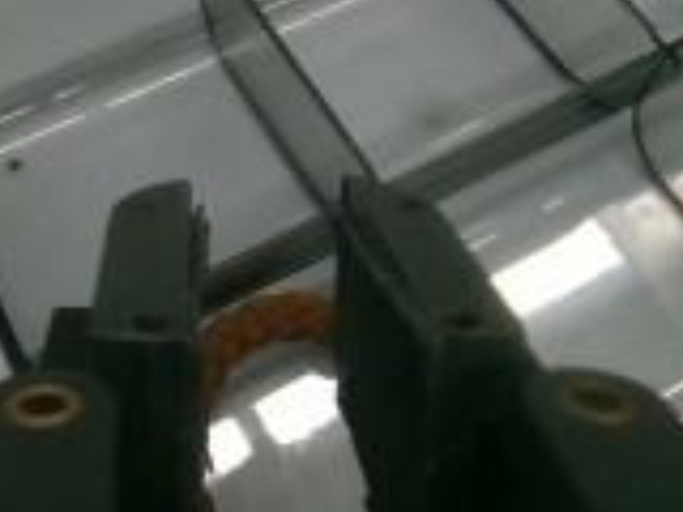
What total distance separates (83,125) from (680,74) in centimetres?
10.6

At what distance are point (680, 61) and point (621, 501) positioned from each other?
0.122 m

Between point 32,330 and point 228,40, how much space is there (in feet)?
0.215

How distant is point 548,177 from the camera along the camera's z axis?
182 millimetres

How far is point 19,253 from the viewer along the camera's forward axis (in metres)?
0.158

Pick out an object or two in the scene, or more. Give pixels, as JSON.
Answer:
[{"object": "long divider", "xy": [586, 87]}]

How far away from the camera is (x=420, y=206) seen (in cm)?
10.1

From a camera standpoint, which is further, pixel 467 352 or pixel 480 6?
pixel 480 6

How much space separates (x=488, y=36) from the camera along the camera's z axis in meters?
0.193

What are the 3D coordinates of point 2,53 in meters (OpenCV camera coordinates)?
(-0.065, -0.039, 0.167)

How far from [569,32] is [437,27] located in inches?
0.98

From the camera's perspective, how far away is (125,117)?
17.2 cm

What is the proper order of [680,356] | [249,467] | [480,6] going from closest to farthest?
[249,467]
[680,356]
[480,6]

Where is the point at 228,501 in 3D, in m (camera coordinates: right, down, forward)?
(-0.018, 0.039, 0.149)

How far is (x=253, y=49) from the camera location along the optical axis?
16.5 cm

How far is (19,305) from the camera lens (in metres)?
0.154

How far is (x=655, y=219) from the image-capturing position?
183mm

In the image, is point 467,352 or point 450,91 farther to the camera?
point 450,91
